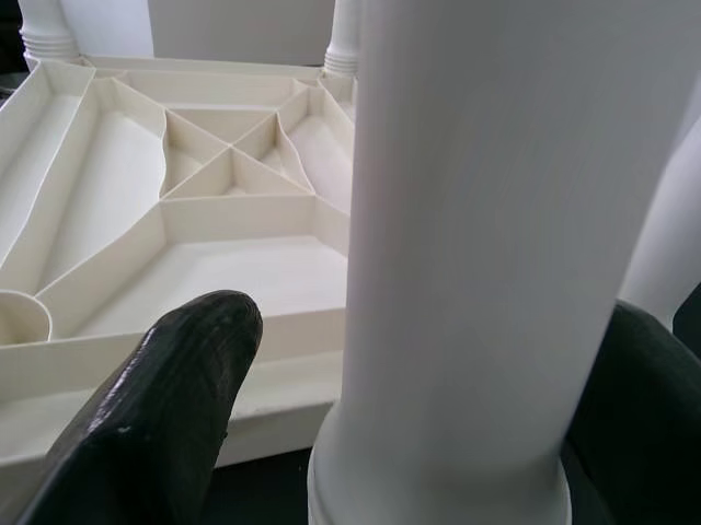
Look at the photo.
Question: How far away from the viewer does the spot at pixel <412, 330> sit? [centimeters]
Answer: around 6.2 centimeters

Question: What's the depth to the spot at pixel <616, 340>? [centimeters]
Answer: around 7.0 centimeters

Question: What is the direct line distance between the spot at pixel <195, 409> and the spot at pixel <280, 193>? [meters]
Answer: around 0.191 meters

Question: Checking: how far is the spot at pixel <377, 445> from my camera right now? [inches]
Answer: around 2.9 inches

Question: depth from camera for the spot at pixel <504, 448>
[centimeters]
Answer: around 6.7 centimeters

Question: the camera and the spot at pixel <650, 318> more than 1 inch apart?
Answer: yes

